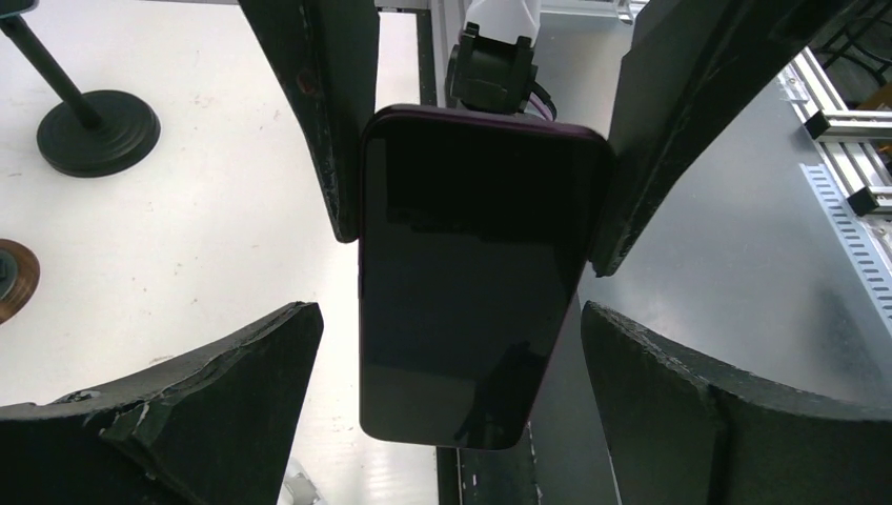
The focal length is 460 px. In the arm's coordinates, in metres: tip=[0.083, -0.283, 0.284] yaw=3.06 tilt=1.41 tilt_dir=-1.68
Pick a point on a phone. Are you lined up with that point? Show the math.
Phone: pixel (468, 274)
Spot straight below the gripper: (446, 318)
Offset right in the image ≈ 0.006 m
Offset up in the image ≈ 0.010 m
Image right, in the arm's axes = (cos(yaw), sin(yaw)) = (cos(3.06), sin(3.06)) = (-0.997, 0.082)
Image up, in the arm's axes = (-sin(yaw), cos(yaw)) = (-0.082, -0.997)
Move = offset right * image right + offset up * image up = 0.006 * (-0.997, 0.082) + 0.010 * (-0.082, -0.997) = (-0.007, -0.009) m
Target = tip + move = (0.083, -0.283) + (-0.007, -0.009) = (0.076, -0.292) m
Length of the move = sqrt((-0.007)^2 + (-0.009)^2) = 0.011 m
Lined up (within 0.02 m)? 0.011 < 0.02, so yes
